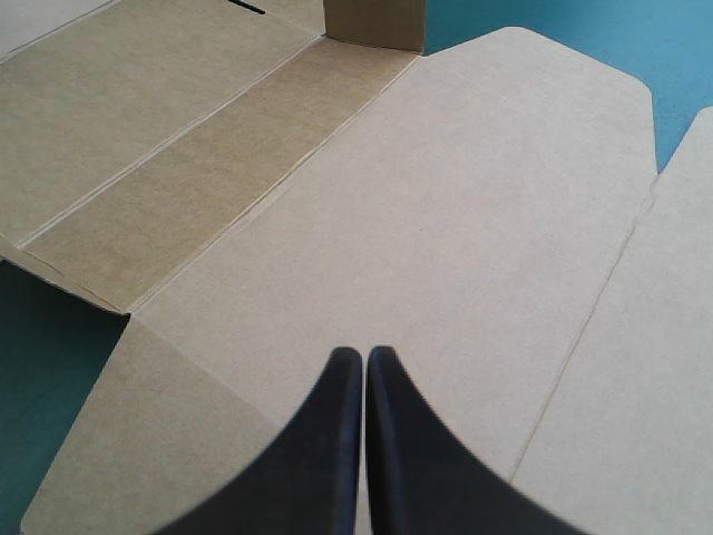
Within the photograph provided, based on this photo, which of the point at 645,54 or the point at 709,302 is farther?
the point at 645,54

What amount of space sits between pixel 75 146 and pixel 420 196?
0.22 metres

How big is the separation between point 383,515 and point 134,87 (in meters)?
0.39

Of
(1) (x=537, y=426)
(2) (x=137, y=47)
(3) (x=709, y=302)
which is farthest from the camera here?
(2) (x=137, y=47)

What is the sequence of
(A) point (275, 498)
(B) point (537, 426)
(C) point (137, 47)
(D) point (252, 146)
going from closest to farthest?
1. (A) point (275, 498)
2. (B) point (537, 426)
3. (D) point (252, 146)
4. (C) point (137, 47)

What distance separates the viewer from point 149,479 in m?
0.23

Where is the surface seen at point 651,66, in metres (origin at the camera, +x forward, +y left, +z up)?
(0.443, -0.236, 0.140)

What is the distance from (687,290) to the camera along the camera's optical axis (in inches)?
12.08

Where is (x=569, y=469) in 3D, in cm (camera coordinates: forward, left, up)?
(24.2, -9.3, -10.0)

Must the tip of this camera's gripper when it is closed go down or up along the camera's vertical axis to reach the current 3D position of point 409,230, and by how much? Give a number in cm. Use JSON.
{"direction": "up", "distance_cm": 3.9}

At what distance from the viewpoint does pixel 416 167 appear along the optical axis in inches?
14.12

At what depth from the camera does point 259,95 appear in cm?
39.9

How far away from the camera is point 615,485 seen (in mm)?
239

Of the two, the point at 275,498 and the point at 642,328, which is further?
the point at 642,328

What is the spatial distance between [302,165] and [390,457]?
0.956 ft

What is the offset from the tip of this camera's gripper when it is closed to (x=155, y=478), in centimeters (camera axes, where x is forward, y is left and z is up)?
(10.9, 8.5, -6.7)

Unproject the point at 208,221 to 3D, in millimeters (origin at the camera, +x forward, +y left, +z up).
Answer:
(322, 86, 12)

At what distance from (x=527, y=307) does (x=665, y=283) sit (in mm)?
83

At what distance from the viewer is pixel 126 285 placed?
29.1cm

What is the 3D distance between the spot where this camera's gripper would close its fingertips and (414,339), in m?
0.16

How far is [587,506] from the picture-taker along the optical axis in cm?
23.3

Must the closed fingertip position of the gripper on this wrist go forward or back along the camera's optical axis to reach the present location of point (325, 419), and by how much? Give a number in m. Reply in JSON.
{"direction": "back", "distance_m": 0.035}

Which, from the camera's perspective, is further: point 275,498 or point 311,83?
point 311,83

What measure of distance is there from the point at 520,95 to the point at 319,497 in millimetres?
396

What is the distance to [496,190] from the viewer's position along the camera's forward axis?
34.9 cm

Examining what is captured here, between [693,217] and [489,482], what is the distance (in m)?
0.33

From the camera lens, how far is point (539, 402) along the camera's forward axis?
26.1 centimetres
